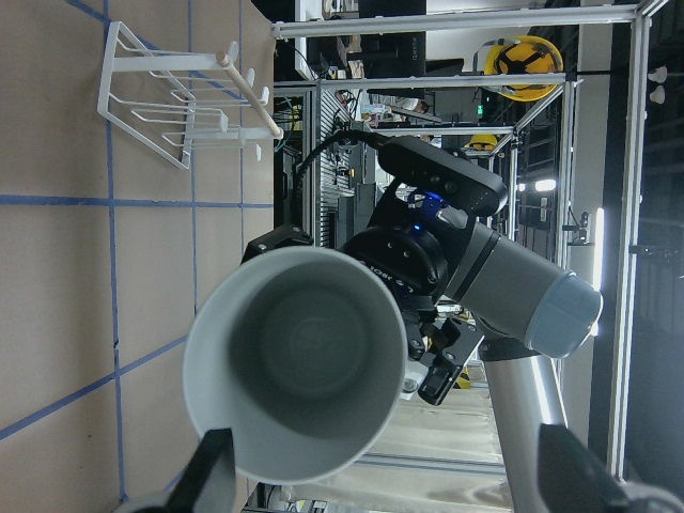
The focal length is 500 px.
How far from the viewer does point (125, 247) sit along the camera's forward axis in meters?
0.71

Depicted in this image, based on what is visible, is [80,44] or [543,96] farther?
[543,96]

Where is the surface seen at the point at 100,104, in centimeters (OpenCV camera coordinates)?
(-31.4, -19.9, 63.8)

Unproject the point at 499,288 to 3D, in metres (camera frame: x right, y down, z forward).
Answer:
(0.124, 0.024, 0.399)

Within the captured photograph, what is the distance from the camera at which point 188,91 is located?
839mm

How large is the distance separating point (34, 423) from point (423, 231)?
1.634 ft

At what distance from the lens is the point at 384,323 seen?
0.18 metres

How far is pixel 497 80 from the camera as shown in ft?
5.58

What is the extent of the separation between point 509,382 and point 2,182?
547 mm

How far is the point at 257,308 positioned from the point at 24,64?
18.79 inches

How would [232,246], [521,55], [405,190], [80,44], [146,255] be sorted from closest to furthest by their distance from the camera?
[405,190] < [80,44] < [146,255] < [232,246] < [521,55]

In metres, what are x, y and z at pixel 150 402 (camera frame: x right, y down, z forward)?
(-0.307, 0.227, 0.780)

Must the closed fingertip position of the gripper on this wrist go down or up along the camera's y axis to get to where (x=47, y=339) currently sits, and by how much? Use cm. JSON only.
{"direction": "down", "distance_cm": 3.5}

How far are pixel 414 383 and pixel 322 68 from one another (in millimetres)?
1923

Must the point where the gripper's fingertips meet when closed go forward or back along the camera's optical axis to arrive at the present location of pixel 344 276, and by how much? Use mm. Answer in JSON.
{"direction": "forward", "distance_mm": 30}

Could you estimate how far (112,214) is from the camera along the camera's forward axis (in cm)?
67.4

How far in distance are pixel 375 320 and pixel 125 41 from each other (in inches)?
26.17

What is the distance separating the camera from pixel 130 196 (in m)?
0.71

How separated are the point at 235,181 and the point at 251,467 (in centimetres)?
99.1

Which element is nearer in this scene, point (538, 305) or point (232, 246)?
point (538, 305)

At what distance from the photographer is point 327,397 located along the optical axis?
211 mm

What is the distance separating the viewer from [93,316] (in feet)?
2.11

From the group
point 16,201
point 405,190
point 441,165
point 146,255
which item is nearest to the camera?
point 441,165

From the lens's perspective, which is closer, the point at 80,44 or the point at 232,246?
the point at 80,44

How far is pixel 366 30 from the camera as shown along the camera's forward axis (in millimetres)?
1261

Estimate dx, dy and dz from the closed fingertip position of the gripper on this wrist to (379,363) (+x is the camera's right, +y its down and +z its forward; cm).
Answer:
(0.1, -1.7, 3.0)

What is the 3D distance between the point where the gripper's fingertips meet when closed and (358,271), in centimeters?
5.4
